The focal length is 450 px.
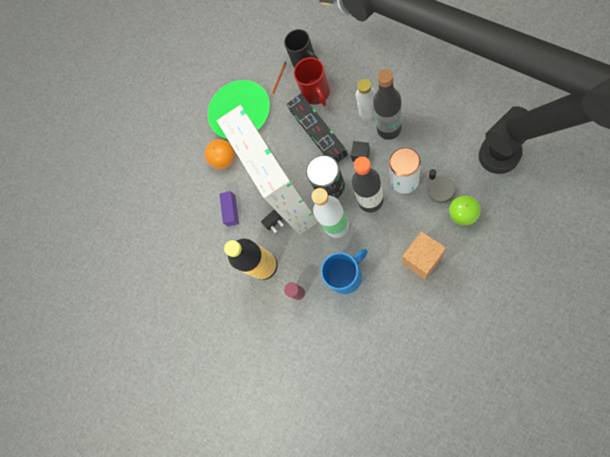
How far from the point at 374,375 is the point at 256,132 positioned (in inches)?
22.38

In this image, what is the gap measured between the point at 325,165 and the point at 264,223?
0.694ft

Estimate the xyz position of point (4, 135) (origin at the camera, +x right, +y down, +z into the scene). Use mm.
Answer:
(-910, -283, 1365)

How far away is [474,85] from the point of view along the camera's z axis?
1.089 meters

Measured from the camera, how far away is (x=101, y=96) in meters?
1.322

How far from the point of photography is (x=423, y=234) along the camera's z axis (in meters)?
0.930

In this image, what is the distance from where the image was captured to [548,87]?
3.442ft

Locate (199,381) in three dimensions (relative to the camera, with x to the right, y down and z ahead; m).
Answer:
(-0.247, 0.359, 1.055)

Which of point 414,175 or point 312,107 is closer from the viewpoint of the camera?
point 414,175

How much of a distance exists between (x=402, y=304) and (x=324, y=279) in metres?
0.189

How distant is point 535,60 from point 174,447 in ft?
3.435

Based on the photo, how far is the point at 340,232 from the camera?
1031mm

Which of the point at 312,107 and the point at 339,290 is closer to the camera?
the point at 339,290

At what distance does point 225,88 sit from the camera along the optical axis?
1222 millimetres

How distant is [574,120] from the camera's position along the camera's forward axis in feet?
2.294

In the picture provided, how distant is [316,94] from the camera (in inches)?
44.08

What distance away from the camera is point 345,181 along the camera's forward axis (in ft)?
3.604

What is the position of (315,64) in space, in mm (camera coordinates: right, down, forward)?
(25, -405, 1113)

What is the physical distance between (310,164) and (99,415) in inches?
30.88

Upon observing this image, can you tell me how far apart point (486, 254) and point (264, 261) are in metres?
0.486
